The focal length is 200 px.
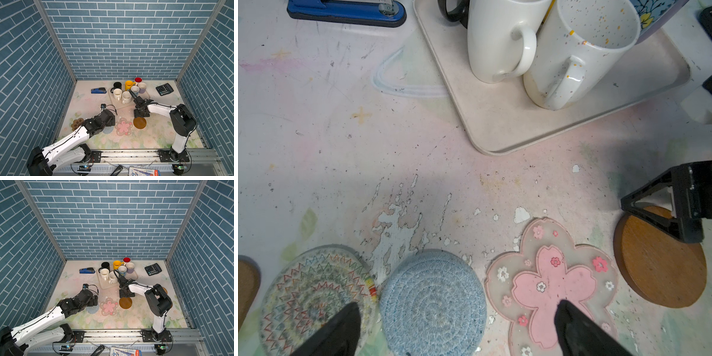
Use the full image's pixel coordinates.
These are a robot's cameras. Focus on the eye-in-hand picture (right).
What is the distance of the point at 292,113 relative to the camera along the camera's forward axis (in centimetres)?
22.9

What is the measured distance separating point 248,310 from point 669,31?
712mm

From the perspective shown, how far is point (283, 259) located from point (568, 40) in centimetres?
35.0

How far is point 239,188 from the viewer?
193mm

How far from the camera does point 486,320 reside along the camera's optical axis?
0.671 feet

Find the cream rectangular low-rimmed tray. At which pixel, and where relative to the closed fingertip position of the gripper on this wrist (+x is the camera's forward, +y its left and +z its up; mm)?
(503, 145), offset (179, -44, 96)

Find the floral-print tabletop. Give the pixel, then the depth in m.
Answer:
[318,129], 0.230 m

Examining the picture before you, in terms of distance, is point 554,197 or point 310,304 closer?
point 310,304

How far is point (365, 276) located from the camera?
19.0cm

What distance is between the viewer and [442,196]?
235mm

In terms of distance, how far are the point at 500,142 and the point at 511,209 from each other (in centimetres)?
8.3

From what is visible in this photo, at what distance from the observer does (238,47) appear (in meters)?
0.241

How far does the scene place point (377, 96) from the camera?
0.848 ft

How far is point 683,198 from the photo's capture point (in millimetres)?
189

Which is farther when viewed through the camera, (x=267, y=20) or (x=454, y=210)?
(x=267, y=20)

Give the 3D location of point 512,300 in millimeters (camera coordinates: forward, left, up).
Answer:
(215, -40, -125)

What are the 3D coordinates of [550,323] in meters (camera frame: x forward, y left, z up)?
(0.216, -0.081, -0.148)

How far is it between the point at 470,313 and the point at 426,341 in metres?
0.049

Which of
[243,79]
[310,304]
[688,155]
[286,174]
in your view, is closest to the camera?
[310,304]
